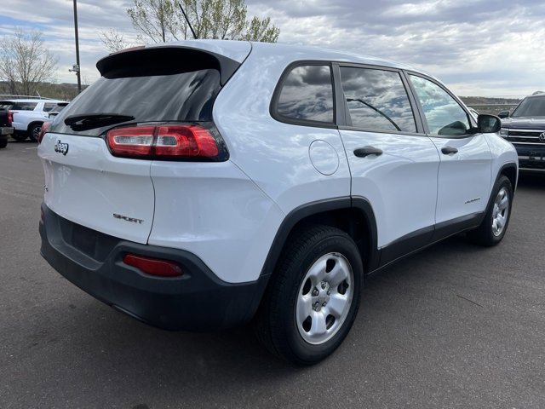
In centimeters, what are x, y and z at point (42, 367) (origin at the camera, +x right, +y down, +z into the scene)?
(-137, 97, 263)

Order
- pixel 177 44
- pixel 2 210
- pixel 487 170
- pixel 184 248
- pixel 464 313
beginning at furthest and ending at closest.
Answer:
pixel 2 210
pixel 487 170
pixel 464 313
pixel 177 44
pixel 184 248

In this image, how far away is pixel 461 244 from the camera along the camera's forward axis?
16.8 ft

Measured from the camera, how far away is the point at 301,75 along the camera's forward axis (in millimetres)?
2648

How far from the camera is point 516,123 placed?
29.1ft

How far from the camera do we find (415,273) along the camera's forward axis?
4.23m

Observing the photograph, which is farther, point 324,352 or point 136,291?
point 324,352

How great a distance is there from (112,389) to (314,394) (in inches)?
43.8

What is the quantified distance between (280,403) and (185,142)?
4.75ft

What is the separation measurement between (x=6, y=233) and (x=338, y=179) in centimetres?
444

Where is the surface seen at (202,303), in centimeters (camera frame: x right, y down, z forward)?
(-34, 47, 212)

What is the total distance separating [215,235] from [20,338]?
5.96 ft

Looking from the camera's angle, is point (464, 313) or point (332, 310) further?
point (464, 313)

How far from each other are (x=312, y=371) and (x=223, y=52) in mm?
1890

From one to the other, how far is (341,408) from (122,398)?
1.17 meters

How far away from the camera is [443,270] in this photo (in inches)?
169

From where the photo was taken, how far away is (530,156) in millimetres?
8484

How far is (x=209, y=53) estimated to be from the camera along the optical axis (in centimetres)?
231

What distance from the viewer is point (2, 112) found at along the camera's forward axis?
48.6 ft

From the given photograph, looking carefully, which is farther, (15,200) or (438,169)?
(15,200)

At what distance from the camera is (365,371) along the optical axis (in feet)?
8.64

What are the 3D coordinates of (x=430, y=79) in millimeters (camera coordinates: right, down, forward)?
(1406, -1111, 3945)

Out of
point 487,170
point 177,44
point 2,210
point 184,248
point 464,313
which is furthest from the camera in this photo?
point 2,210
